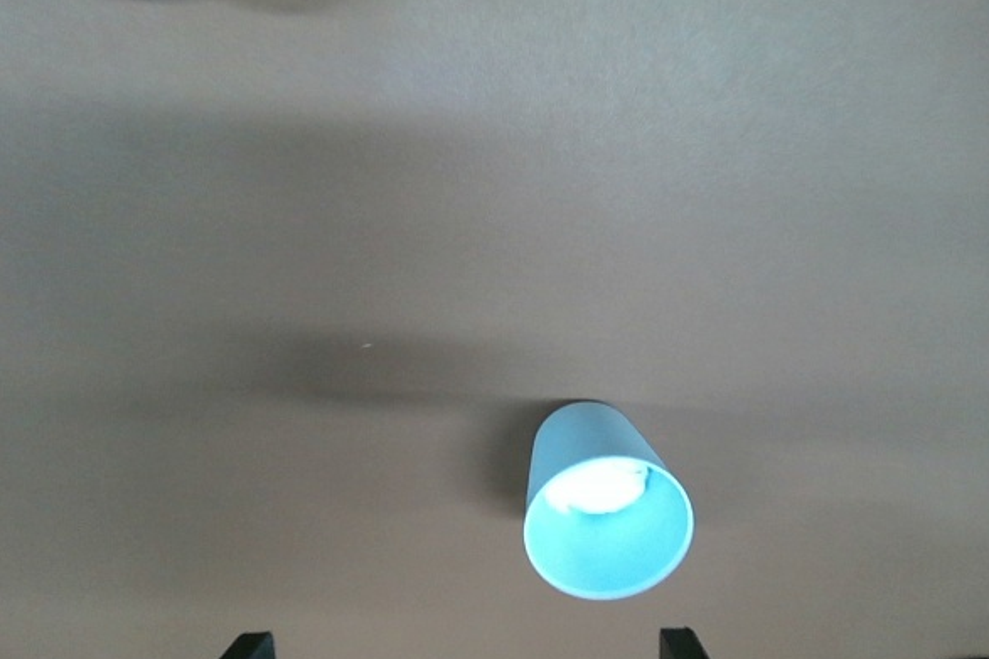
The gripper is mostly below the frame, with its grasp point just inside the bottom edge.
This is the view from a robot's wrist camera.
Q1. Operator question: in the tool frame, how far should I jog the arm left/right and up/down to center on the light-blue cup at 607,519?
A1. Right 63 millimeters, then down 26 millimeters

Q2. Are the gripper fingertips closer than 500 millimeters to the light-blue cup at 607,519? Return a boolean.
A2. True

